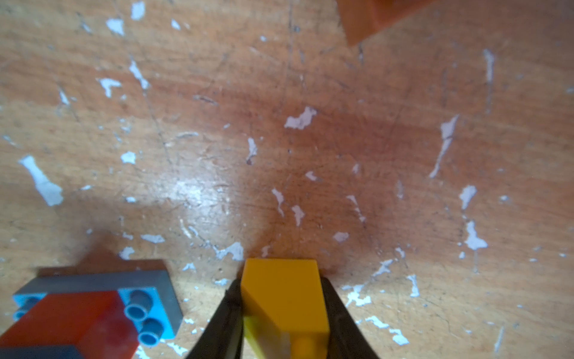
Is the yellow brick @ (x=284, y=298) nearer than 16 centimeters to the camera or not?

yes

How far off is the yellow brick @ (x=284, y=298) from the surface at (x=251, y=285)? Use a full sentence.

In the real scene, the surface at (x=251, y=285) and the yellow brick @ (x=284, y=298) are separated by 1.4 centimeters, point to point.

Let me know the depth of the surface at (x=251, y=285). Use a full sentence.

The camera depth at the surface at (x=251, y=285) is 7.8 centimeters.

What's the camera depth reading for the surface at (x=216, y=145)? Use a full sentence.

From where the picture was taken, the surface at (x=216, y=145) is about 7.3 centimeters away.

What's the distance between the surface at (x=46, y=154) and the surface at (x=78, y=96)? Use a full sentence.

Going straight from the surface at (x=46, y=154) to the surface at (x=78, y=96) covers 2.7 centimeters.

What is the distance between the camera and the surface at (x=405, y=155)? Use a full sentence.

From the viewpoint of this photo, the surface at (x=405, y=155) is 7.4 centimeters away.

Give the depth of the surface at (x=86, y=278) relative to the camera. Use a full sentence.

The distance between the lens and the surface at (x=86, y=278) is 9.2 centimeters.

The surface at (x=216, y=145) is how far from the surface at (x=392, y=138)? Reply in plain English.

Straight-line distance, the surface at (x=392, y=138) to the surface at (x=216, y=145): 6.3 centimeters.

